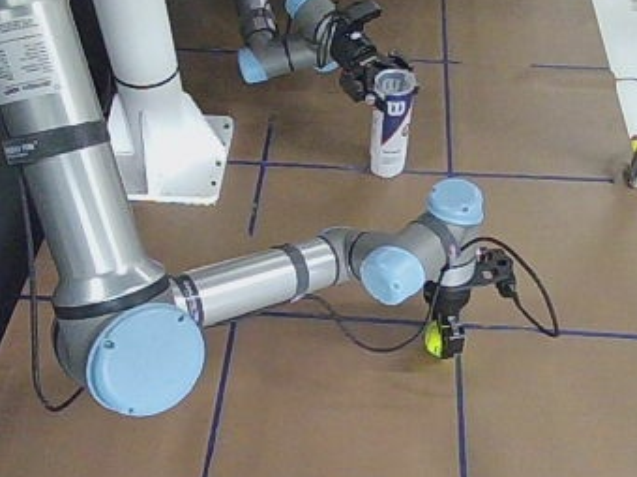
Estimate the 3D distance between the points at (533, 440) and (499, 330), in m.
0.217
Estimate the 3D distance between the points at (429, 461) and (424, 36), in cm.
117.8
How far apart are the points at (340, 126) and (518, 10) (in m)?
0.669
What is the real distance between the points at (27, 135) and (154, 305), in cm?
18.5
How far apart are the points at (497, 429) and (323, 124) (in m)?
0.819
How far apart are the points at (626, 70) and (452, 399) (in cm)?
122.4
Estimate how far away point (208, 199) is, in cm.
140.8
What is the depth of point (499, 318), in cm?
124.8
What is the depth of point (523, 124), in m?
1.559
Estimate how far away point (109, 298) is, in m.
0.646
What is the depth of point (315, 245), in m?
0.969
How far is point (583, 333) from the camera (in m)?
1.226
